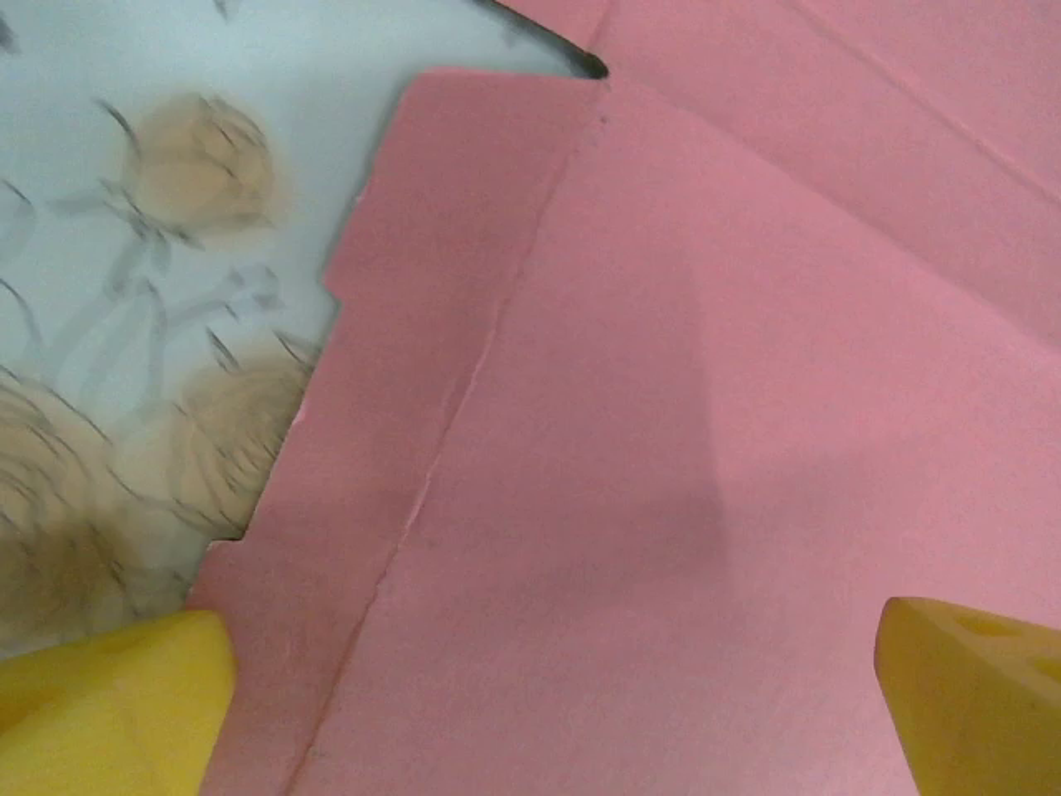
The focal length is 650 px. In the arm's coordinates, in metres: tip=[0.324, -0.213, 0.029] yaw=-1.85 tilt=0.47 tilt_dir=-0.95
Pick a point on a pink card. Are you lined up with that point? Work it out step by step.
Pink card: pixel (687, 380)
Where the gripper would land: (522, 599)
Error right in the picture ≈ 0.029 m
Error up in the picture ≈ 0.035 m
Picture right, in the arm's axes = (cos(yaw), sin(yaw)) = (cos(-1.85), sin(-1.85)) = (-0.276, -0.961)
Picture up, in the arm's axes = (-sin(yaw), cos(yaw)) = (0.961, -0.276)
Move = error right × picture right + error up × picture up = 0.029 × (-0.276, -0.961) + 0.035 × (0.961, -0.276) = (0.026, -0.038) m
Goal = tip + move = (0.324, -0.213) + (0.026, -0.038) = (0.350, -0.251) m
Length of the move = √(0.026² + (-0.038)²) = 0.046 m
Lined up (within 0.02 m)? 0.046 ≥ 0.02, so no
